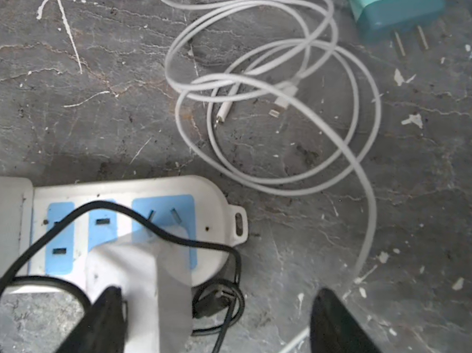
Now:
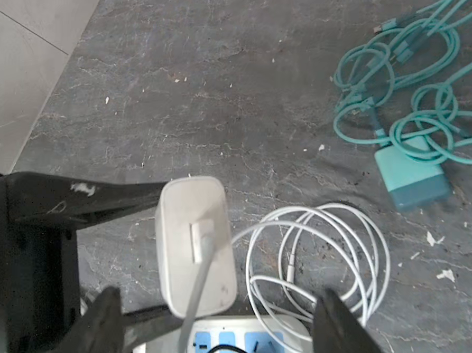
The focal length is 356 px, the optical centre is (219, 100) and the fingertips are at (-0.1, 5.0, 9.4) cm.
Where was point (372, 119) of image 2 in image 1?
out of view
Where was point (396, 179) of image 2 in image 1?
out of view
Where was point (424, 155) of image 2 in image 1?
out of view
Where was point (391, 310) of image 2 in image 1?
[341, 165]
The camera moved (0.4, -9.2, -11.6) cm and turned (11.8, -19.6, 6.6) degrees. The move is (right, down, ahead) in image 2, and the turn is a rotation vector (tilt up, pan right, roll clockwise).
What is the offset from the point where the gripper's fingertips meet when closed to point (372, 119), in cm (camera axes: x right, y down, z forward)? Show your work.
Match in image 1: out of view, so can't triangulate
Depth ≈ 31.5 cm
Right of the camera ≈ 13.7 cm
Down from the camera ≈ 1.6 cm
Offset = (right, down, depth) - fingertips = (13.7, 1.6, 31.5) - (-0.1, 5.0, 9.4) = (13.8, -3.4, 22.1) cm
Is that point where the fingertips would close? no
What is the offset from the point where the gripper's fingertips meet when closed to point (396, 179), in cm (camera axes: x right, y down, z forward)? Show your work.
Match in image 1: out of view, so can't triangulate
Depth ≈ 27.9 cm
Right of the camera ≈ 13.9 cm
Down from the camera ≈ 5.9 cm
Offset = (right, down, depth) - fingertips = (13.9, 5.9, 27.9) - (-0.1, 5.0, 9.4) = (14.0, 0.9, 18.5) cm
Is that point where the fingertips would close? no
